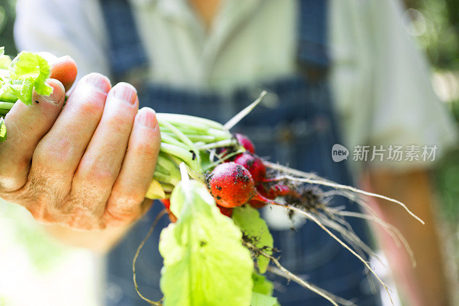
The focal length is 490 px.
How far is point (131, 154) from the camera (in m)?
0.322
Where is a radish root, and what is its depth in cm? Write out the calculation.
Pixel: (292, 275)
Edges: (242, 241), (353, 304)
Size in the image = √((353 - 242)² + (304 - 241)²) = 128 px
True size ≈ 8.4 cm
Distance from the camera = focal length · true size / size in the image = 490 · 8.4 / 128 = 32.2 cm
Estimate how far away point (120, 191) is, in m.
0.328
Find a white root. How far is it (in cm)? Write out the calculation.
Pixel: (333, 184)
Edges: (264, 162), (423, 221)
Size in the image = √((423 - 264)² + (221 - 162)²) = 170 px
True size ≈ 12.1 cm
Distance from the camera = focal length · true size / size in the image = 490 · 12.1 / 170 = 34.9 cm
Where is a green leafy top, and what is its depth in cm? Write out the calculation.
Pixel: (29, 76)
Edges: (28, 52), (30, 103)
Size in the image = √((30 - 28)² + (103 - 52)²) = 51 px
True size ≈ 3.0 cm
Distance from the camera = focal length · true size / size in the image = 490 · 3.0 / 51 = 28.8 cm
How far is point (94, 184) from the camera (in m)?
0.320
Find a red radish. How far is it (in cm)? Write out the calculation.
Pixel: (231, 185)
Edges: (210, 174), (253, 196)
Size in the image = √((253 - 210)² + (196 - 174)²) = 48 px
True size ≈ 3.2 cm
Distance from the camera = focal length · true size / size in the image = 490 · 3.2 / 48 = 32.7 cm
